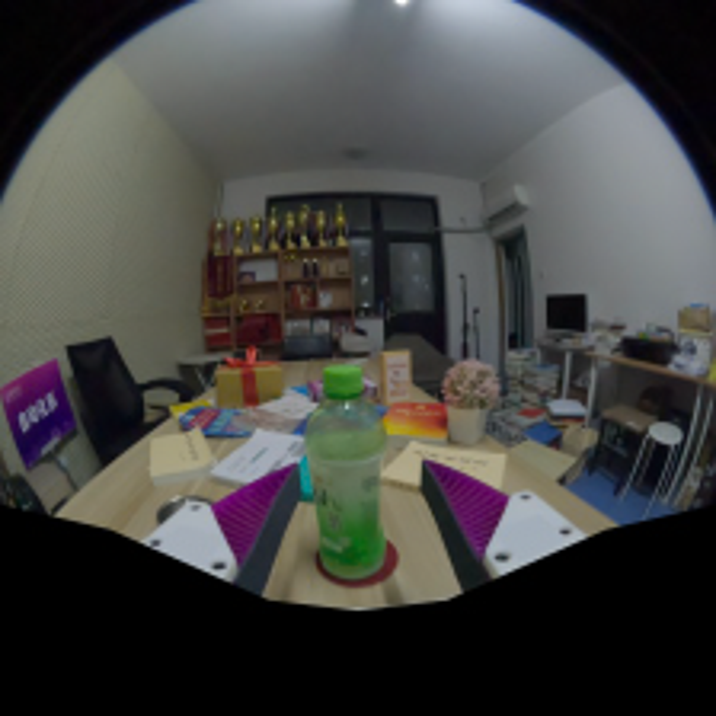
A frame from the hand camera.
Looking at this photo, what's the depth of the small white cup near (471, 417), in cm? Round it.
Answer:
48
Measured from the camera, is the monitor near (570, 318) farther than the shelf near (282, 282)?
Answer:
no
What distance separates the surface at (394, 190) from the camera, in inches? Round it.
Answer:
128
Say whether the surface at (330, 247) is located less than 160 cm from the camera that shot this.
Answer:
no
